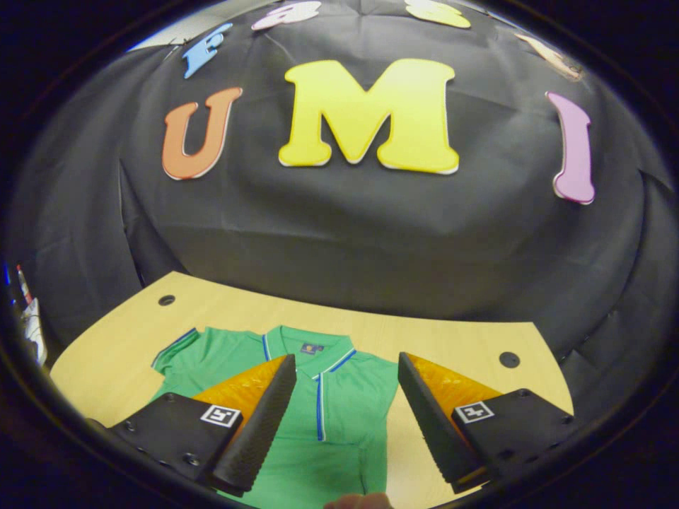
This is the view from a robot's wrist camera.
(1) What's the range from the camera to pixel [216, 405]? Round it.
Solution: Pixel [216, 405] appears at a camera distance of 7 centimetres.
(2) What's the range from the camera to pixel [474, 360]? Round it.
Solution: Pixel [474, 360] appears at a camera distance of 34 centimetres.
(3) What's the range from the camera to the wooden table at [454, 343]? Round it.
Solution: The wooden table at [454, 343] appears at a camera distance of 40 centimetres.
